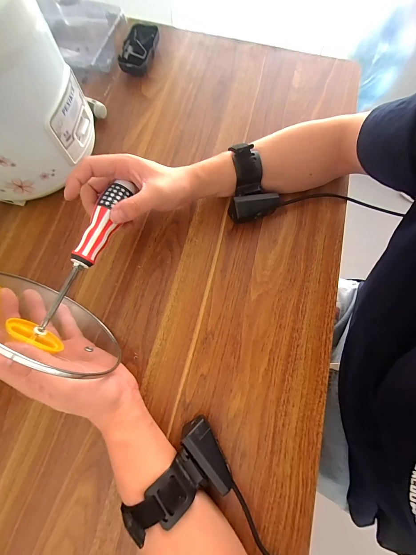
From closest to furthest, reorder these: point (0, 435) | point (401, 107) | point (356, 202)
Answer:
point (401, 107) → point (0, 435) → point (356, 202)

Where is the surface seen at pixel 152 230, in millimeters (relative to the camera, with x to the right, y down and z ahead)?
(-83, -70, 380)

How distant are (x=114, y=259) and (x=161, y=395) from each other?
0.634ft

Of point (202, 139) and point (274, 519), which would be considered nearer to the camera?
point (274, 519)

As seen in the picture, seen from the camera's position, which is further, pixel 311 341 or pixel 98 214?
pixel 311 341

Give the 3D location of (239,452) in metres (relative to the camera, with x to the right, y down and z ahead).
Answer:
(0.036, 0.202, 0.296)

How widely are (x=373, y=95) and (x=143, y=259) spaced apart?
1.433m

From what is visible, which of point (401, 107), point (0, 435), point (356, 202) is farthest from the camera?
point (356, 202)

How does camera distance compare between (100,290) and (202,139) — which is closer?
(100,290)

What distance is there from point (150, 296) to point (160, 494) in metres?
0.210

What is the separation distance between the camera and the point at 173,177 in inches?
12.01

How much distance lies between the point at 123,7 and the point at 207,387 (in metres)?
0.956

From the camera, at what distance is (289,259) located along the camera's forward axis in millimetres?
366

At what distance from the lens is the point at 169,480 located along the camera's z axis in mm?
237

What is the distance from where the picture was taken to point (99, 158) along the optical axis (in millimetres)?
281

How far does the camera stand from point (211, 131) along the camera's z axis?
435 mm

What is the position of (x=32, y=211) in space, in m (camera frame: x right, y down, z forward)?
(-0.267, -0.100, 0.390)

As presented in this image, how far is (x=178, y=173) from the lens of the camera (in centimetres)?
31.3

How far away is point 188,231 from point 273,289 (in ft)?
0.491

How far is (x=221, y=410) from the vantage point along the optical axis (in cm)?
30.8

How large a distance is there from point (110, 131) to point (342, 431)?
0.593 m

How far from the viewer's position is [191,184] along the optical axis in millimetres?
320

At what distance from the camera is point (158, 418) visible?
0.997 feet
